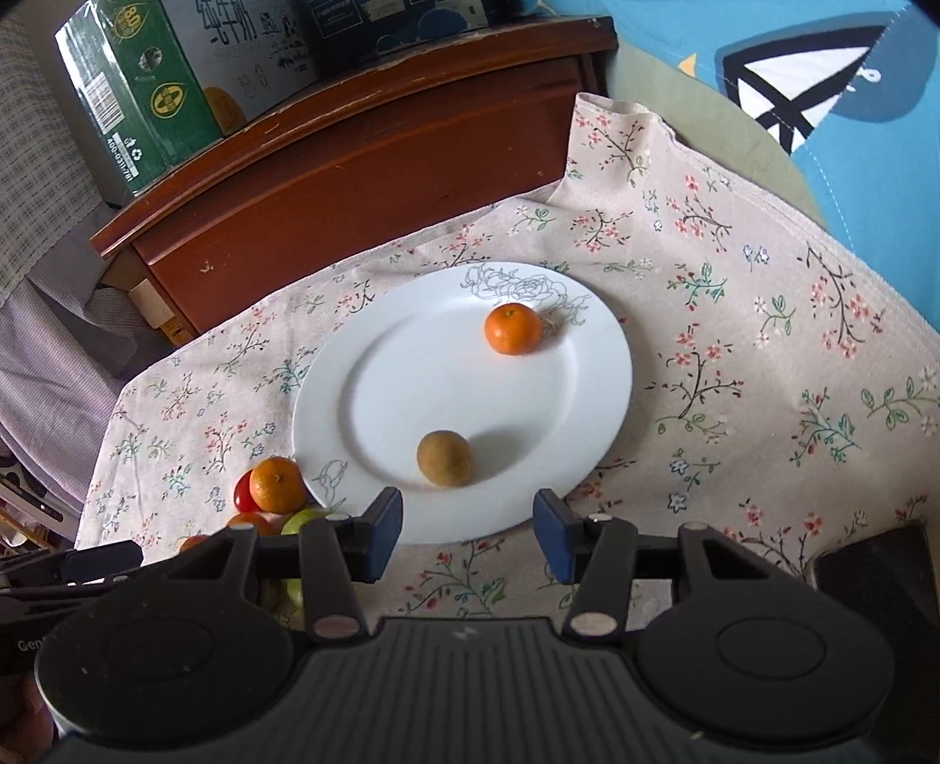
how far is the plate located at (409, 367) from the cloth located at (781, 420) in real life
Report lengths in m. Reply in plain English. Taking depth into account, the cloth located at (781, 420) and the plate located at (409, 367) are 0.218 metres apart.
How wide is the small orange fruit located at (514, 327), so I know how far to open the claw (m)? Reply in plain English. The small orange fruit located at (514, 327) is roughly 0.033 metres across.
Which of the cloth located at (781, 420) and the small orange fruit located at (514, 327) is the camera farther from? Reply in plain English. Between the cloth located at (781, 420) and the small orange fruit located at (514, 327), the object deeper in the scene is the small orange fruit.
Say the depth of the plate located at (409, 367). Report lengths in m. Reply in plain English. In this image, the depth of the plate located at (409, 367) is roughly 0.271 metres.
